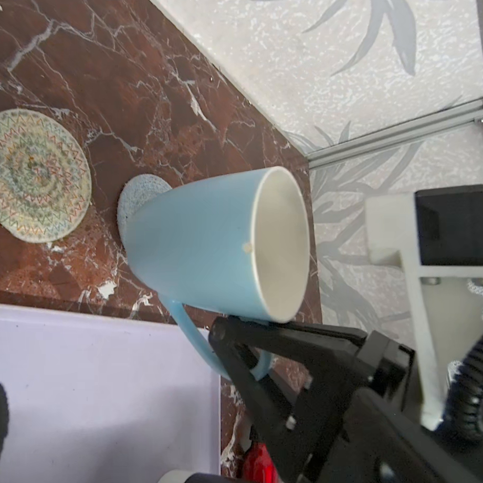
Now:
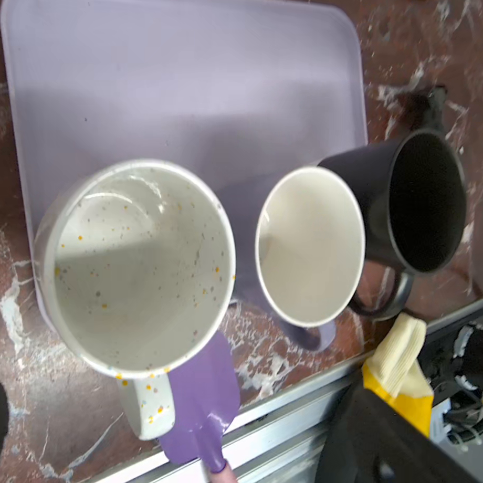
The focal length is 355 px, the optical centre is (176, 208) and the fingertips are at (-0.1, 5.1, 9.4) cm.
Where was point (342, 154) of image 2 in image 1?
[203, 482]
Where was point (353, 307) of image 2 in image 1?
out of view
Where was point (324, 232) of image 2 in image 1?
out of view
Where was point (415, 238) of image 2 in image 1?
out of view
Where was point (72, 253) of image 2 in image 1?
out of view
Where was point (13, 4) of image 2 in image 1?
out of view
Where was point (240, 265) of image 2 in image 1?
out of view
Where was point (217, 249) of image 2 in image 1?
out of view
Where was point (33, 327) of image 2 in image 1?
out of view
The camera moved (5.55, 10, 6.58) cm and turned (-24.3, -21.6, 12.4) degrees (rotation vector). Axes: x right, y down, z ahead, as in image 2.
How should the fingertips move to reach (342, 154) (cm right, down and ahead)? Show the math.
Same point in image 1: (203, 482)
Lens distortion: small, but non-square pixels can throw off triangulation
Depth by eye ≈ 26.8 cm
Right of the camera ≈ 12.6 cm
Down from the camera ≈ -3.9 cm
From the fingertips = (right, down, depth) - fingertips = (12.6, -3.9, 26.8) - (-0.1, 5.1, 9.4) = (12.7, -9.0, 17.4) cm
If I closed now, would that point be between the fingertips? no
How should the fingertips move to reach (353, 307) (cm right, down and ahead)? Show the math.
Same point in image 1: out of view, so can't triangulate
Depth by eye ≈ 26.7 cm
Right of the camera ≈ 13.3 cm
Down from the camera ≈ 7.0 cm
From the fingertips = (right, down, depth) - fingertips = (13.3, 7.0, 26.7) - (-0.1, 5.1, 9.4) = (13.4, 1.9, 17.3) cm
If I closed now, would that point be between the fingertips? no
